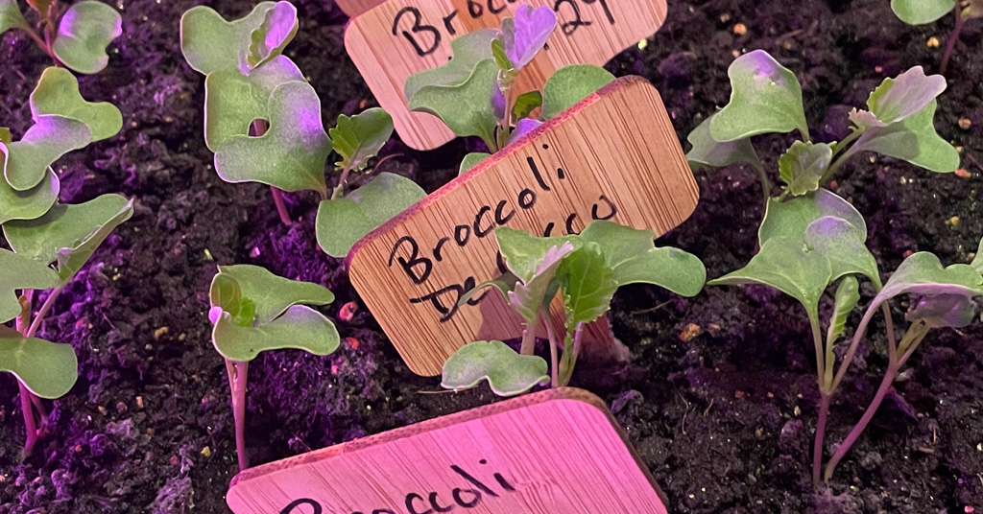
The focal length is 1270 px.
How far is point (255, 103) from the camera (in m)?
0.236
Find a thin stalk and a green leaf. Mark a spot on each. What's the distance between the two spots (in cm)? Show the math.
Thin stalk: at (239, 407), depth ≈ 21.7 cm
Green leaf: at (645, 259), depth ≈ 20.4 cm
Offset across the image ≈ 7.2 cm
Depth offset = 21.7 − 20.4 = 1.3 cm
Total distance = √(offset across the image² + depth offset²) = √(7.2² + 1.3²) = 7.3 cm
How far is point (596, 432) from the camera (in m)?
0.184
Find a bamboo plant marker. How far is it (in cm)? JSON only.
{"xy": [530, 198], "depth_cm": 21.4}
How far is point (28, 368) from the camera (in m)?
0.210
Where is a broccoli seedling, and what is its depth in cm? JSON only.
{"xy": [579, 293], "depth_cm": 19.6}
